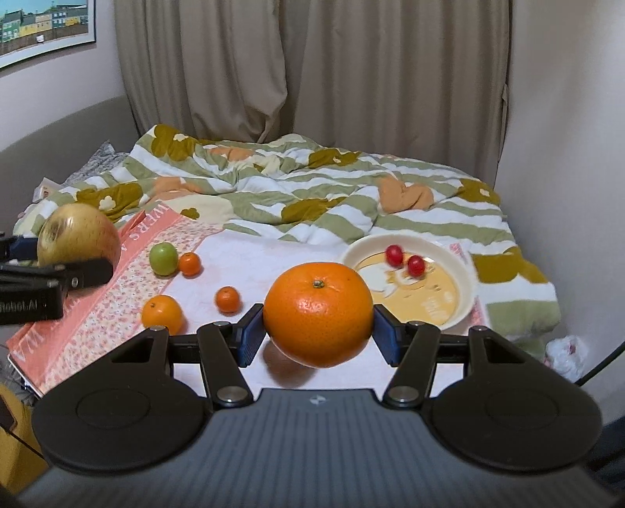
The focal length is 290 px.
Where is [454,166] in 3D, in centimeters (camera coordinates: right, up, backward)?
(76.2, 40.8, -144.9)

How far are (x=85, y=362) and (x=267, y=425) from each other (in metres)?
0.41

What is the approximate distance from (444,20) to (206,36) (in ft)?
3.83

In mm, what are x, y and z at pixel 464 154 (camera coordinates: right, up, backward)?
(799, 461, -1382)

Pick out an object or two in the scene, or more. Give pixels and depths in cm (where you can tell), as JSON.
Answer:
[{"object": "white cloth", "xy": [273, 270]}, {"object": "green apple", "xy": [163, 259], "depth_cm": 41.4}, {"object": "bowl", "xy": [466, 288], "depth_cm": 37.5}]

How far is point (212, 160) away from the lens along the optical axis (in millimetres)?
1127

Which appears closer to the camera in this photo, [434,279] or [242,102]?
[434,279]

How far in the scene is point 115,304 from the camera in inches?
14.55

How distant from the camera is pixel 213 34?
3.695 feet

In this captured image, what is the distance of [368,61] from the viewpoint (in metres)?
1.21

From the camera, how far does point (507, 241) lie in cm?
76.5

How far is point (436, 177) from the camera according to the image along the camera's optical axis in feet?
3.81

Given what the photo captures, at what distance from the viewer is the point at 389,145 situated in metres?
1.44

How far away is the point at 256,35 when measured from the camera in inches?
44.03

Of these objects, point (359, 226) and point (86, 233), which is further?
point (359, 226)

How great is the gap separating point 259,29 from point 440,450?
1.51m

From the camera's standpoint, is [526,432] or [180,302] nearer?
[526,432]

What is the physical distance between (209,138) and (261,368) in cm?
148.0
